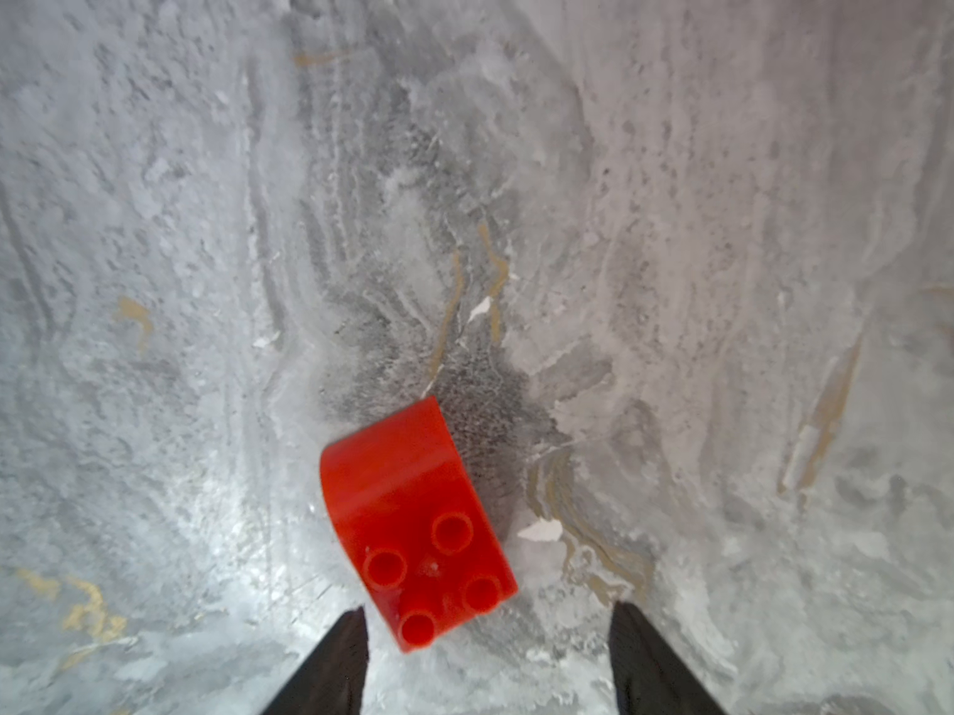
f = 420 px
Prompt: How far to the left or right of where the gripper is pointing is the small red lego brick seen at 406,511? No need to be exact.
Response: 2 cm left.

